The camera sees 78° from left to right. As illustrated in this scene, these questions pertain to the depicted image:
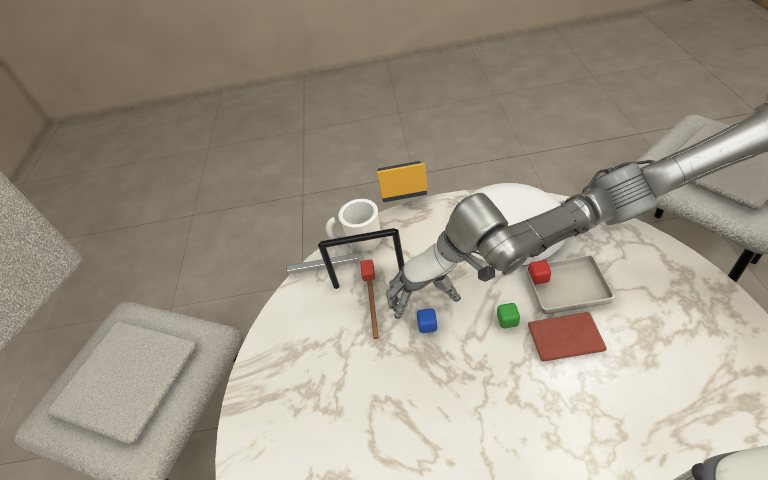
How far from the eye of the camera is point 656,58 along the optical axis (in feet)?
9.621

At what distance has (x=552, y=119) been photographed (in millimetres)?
2679

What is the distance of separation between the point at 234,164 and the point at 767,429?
2648 mm

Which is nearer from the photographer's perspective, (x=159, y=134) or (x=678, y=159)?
(x=678, y=159)

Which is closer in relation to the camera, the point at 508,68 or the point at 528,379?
the point at 528,379

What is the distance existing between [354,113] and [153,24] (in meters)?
1.425

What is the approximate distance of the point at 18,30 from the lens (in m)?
3.013

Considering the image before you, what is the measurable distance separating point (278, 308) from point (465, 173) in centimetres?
160.6

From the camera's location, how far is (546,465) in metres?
0.812

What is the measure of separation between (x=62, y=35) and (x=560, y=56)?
3206 mm

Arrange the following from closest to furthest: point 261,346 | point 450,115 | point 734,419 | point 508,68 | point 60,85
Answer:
point 734,419, point 261,346, point 450,115, point 508,68, point 60,85

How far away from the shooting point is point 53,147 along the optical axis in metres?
3.254

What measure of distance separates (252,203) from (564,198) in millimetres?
1786

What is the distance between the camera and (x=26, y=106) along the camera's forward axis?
3.295 metres

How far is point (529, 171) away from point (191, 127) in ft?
7.165

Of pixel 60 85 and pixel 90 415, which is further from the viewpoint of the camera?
pixel 60 85

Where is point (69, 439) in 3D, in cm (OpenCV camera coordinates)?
(-81.6, 51.7, 124.1)

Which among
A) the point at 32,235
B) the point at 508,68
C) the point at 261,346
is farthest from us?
the point at 508,68

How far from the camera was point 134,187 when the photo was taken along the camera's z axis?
110.86 inches

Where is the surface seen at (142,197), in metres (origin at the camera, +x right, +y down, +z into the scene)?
(-1.383, -0.243, 2.741)

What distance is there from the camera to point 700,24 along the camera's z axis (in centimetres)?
312.0

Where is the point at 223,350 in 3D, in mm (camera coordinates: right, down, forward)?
(-458, 315, 1364)

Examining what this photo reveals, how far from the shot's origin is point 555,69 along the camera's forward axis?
301.1 cm
